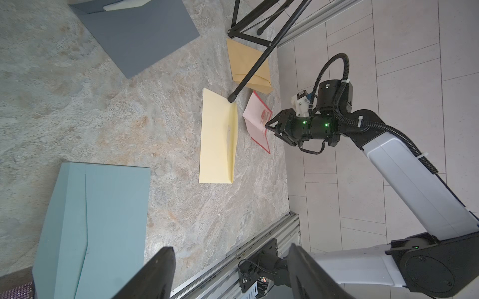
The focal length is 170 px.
Someone told to hand over the right one of the pale yellow envelope at pixel (220, 111) and the dark grey envelope at pixel (142, 33), as seen in this photo, gives the pale yellow envelope at pixel (220, 111). Was that wrong?
no
If you stood in front of the camera looking at it, would the dark grey envelope at pixel (142, 33) be on your right?
yes
